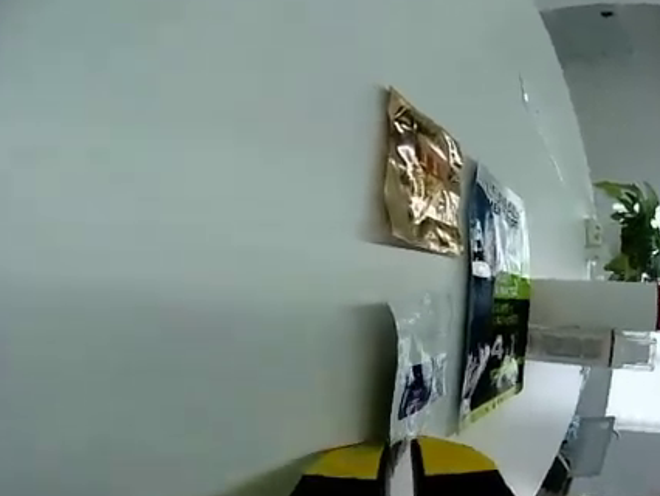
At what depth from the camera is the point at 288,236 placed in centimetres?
9.5

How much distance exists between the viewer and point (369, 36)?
0.404ft

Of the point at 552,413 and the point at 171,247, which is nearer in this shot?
the point at 171,247

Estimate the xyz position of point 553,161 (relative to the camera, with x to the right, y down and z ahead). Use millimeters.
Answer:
(321, -141, 392)

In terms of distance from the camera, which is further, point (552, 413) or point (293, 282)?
point (552, 413)

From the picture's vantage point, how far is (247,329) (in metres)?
0.085

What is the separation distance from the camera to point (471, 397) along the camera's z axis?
155 mm

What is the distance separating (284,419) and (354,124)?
10.2 centimetres

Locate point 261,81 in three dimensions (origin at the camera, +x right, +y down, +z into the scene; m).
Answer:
(-0.023, -0.051, 0.090)

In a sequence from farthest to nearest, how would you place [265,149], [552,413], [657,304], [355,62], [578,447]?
[578,447] → [552,413] → [657,304] → [355,62] → [265,149]

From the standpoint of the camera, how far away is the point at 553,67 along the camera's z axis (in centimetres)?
59.1

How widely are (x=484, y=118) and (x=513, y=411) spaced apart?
0.253m

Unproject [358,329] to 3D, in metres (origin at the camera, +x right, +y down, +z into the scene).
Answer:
(0.010, 0.028, 0.111)

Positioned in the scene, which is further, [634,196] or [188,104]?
[634,196]

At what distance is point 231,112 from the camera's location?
8.4cm

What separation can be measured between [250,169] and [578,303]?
0.238 m

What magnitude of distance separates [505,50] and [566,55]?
9.587 ft

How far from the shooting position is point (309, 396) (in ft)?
0.313

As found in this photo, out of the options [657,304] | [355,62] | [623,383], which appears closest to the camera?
[355,62]

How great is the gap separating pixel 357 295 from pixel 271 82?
76mm

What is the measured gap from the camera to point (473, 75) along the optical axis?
0.643 feet

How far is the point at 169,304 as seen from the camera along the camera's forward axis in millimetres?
71

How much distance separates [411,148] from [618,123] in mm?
2797
